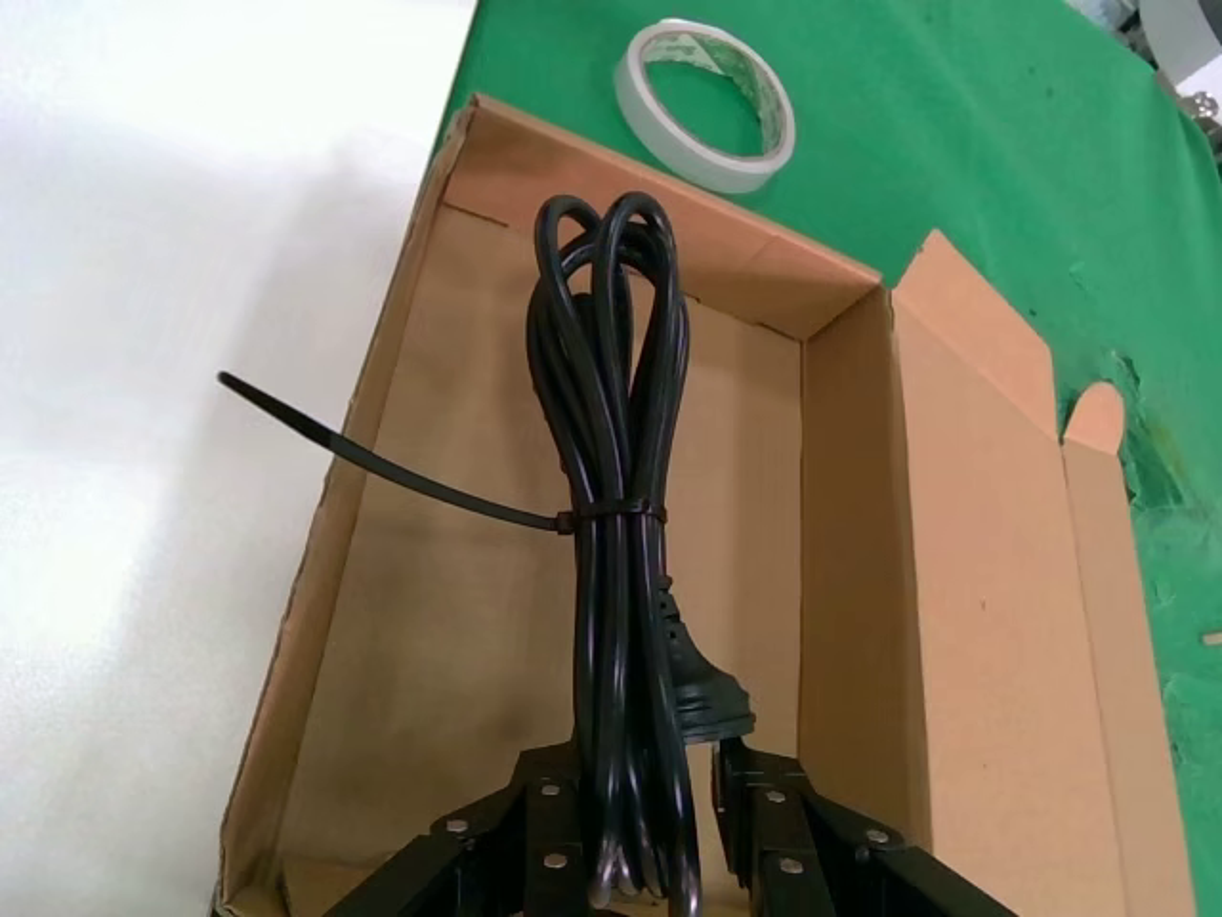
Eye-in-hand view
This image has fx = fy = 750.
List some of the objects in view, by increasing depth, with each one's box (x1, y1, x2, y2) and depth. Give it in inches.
- black cable tie: [218, 373, 563, 533], 8.8 in
- cardboard box: [218, 99, 1191, 917], 10.7 in
- white tape roll: [615, 19, 796, 193], 14.5 in

